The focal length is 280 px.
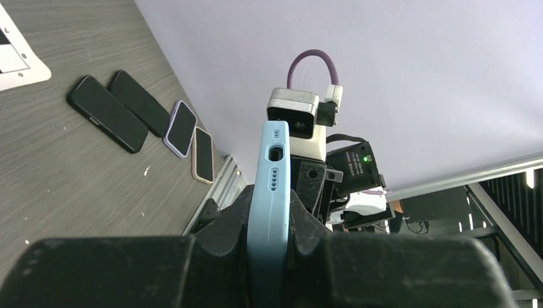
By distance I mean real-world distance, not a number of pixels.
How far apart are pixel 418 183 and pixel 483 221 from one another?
13.255ft

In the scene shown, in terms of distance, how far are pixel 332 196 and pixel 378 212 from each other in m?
0.256

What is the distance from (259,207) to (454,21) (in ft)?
2.487

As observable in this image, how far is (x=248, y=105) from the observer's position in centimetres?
80.2

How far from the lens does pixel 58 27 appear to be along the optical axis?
0.469 metres

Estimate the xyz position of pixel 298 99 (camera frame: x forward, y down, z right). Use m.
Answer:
(0.236, -0.047, 0.023)

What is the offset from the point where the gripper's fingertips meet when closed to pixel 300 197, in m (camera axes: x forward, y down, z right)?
(0.084, 0.018, 0.028)

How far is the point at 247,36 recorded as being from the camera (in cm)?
71.0

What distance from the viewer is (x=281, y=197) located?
9.8cm

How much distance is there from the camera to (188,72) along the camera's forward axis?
777 millimetres

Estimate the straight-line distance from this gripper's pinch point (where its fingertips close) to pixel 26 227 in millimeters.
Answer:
374

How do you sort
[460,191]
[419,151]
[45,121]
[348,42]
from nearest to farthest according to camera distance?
1. [45,121]
2. [348,42]
3. [419,151]
4. [460,191]

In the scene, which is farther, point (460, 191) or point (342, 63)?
point (460, 191)

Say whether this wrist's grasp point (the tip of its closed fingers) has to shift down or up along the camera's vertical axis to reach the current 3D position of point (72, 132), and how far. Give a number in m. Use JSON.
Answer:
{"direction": "up", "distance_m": 0.054}

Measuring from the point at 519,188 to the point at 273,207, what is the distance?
437.4cm

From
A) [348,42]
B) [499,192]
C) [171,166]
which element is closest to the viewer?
[171,166]

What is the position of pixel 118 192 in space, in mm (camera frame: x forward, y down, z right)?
(485, 67, -270)

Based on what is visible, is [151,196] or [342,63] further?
[342,63]

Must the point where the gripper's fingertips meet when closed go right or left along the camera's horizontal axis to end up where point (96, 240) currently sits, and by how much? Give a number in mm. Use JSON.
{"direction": "left", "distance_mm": 19}

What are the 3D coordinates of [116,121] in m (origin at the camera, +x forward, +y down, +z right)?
(0.512, -0.062, -0.288)

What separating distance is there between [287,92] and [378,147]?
64.7 cm

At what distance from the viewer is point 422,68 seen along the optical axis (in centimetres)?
69.1

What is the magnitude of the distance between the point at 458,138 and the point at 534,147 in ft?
0.655

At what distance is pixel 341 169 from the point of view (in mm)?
319

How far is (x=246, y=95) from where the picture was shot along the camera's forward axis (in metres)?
0.788

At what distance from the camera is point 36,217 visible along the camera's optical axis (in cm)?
36.0

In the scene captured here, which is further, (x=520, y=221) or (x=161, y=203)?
(x=520, y=221)
